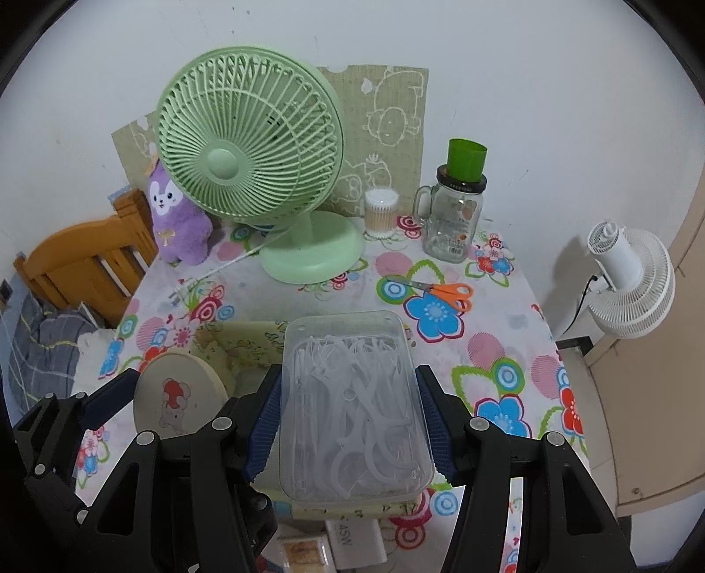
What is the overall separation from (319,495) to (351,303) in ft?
0.947

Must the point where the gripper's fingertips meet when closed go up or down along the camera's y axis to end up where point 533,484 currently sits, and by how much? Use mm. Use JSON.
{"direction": "down", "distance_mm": 19}

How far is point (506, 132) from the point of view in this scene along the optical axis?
0.356 metres

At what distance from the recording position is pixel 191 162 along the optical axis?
211 mm

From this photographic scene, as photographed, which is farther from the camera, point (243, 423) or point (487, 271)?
point (487, 271)

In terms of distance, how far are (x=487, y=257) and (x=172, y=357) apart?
1.473 ft

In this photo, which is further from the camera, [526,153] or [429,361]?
[526,153]

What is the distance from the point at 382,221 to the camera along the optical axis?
0.423 m

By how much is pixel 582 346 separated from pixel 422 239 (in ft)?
4.074

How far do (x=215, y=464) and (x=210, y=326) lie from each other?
19.7 cm

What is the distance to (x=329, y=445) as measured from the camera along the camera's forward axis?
94 mm

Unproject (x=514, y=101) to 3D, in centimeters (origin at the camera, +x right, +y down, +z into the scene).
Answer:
(28.1, -34.3, 30.5)

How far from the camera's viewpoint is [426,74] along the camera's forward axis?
0.970 feet

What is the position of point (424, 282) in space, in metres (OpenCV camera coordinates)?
(0.107, -0.027, 0.381)

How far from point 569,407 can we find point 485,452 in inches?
12.24

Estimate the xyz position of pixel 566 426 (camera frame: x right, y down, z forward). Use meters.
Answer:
(0.263, 0.152, 0.226)

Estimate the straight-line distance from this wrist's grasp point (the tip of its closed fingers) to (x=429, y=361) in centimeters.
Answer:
19.9

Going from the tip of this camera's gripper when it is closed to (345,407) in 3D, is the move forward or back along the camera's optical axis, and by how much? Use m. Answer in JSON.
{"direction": "back", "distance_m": 0.026}

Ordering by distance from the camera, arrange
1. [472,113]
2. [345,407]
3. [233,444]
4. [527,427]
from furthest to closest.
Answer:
[472,113] → [527,427] → [345,407] → [233,444]

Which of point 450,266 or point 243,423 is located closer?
point 243,423

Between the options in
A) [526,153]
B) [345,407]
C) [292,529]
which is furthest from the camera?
[526,153]

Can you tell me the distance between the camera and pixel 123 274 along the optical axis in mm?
549

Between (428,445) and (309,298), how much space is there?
0.300 m

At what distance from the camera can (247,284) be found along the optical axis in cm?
39.7

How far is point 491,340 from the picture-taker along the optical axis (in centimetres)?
31.4

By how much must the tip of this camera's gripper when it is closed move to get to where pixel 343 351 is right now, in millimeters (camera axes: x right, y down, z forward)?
(-4, -15, -11)

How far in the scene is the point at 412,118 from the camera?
358 mm
